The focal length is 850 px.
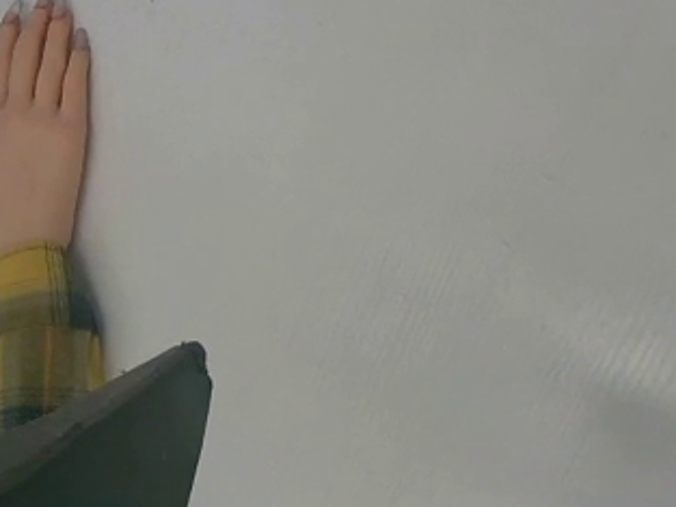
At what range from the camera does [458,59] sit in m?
0.473

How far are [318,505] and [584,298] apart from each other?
0.184m

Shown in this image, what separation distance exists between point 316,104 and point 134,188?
0.131m

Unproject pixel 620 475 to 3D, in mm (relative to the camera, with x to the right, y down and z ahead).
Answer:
(140, 110, 401)

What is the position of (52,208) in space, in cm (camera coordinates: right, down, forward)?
(-17.2, -2.7, 54.1)

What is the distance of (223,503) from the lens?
490 mm

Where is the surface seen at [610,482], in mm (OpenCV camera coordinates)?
(135, 114, 403)

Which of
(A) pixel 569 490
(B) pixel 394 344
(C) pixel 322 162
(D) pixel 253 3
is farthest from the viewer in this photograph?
(D) pixel 253 3

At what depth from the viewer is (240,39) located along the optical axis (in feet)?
1.760

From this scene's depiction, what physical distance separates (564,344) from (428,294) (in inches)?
3.12

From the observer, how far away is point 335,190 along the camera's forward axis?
19.36 inches

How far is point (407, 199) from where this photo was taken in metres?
0.473

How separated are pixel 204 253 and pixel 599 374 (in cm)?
24.5

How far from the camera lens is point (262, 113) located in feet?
1.710

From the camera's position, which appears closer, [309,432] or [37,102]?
[309,432]

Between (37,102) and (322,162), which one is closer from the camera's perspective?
(322,162)

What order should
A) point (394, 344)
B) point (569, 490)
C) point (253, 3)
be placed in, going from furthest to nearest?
point (253, 3), point (394, 344), point (569, 490)

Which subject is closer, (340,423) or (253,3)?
(340,423)

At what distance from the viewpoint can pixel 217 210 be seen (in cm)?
52.3

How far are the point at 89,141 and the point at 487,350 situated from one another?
0.298 m

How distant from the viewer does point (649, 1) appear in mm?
433

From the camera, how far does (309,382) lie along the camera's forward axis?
479 millimetres

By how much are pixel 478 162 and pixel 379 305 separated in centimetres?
9.6
